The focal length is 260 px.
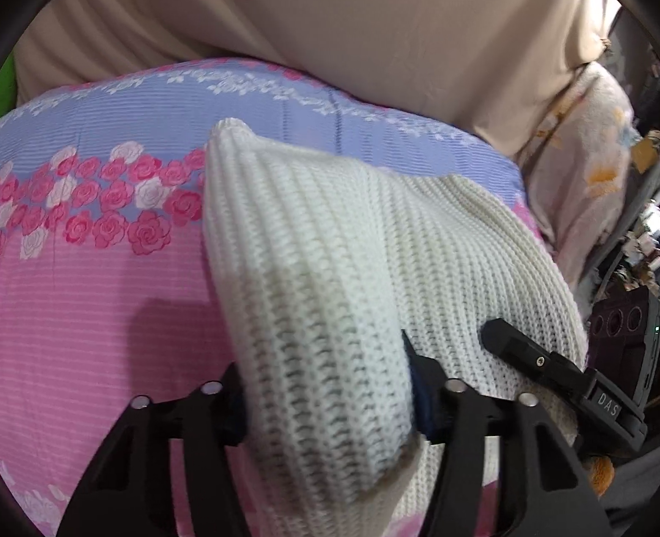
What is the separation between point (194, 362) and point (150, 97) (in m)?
0.304

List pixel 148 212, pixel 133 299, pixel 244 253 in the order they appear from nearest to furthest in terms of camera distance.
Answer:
pixel 244 253, pixel 133 299, pixel 148 212

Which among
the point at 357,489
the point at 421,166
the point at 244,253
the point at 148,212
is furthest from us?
the point at 421,166

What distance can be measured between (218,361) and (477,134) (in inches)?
25.10

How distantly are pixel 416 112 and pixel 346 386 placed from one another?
56.1 cm

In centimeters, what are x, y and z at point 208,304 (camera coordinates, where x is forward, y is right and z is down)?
(15.7, -8.0, 2.4)

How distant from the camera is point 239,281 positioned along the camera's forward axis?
9.2 centimetres

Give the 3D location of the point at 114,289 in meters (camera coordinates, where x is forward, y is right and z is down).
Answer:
(0.133, -0.147, 0.014)

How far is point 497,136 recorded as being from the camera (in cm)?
48.9

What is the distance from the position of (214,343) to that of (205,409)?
87 mm

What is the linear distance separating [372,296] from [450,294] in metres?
0.071

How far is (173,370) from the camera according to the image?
128mm

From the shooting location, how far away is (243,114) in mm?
257

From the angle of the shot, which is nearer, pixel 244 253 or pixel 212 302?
pixel 244 253

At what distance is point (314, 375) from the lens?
0.076 metres

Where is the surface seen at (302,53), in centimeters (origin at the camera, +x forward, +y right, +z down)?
(31.5, -4.5, -34.8)

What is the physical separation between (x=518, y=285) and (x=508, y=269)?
0.041ft

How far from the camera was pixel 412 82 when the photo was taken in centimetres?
38.9

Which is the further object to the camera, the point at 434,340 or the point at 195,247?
the point at 195,247

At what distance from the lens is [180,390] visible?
124 mm

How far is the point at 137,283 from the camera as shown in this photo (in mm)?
142

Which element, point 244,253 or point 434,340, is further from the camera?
point 434,340

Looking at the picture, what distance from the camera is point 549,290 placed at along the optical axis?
128 mm
